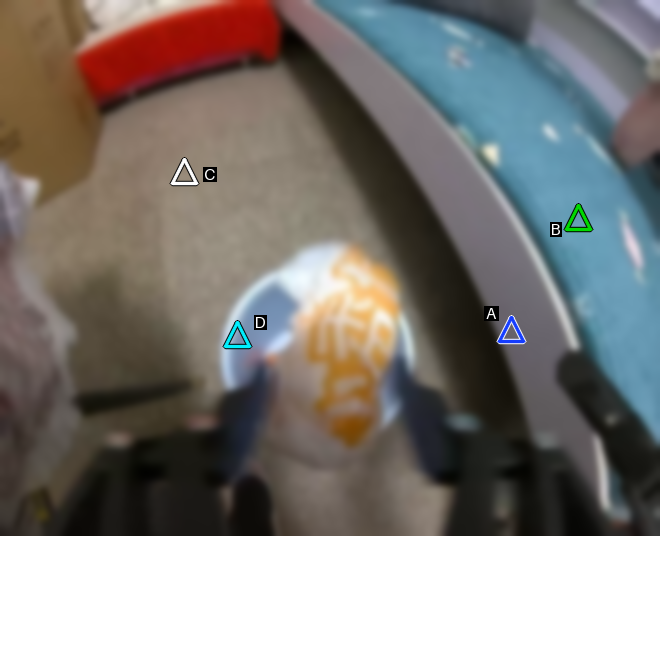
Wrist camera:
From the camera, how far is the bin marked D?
36.6 centimeters
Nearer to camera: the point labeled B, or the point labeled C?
the point labeled B
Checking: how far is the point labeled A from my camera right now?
35.4 centimeters
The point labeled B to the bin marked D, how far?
49.8 centimeters
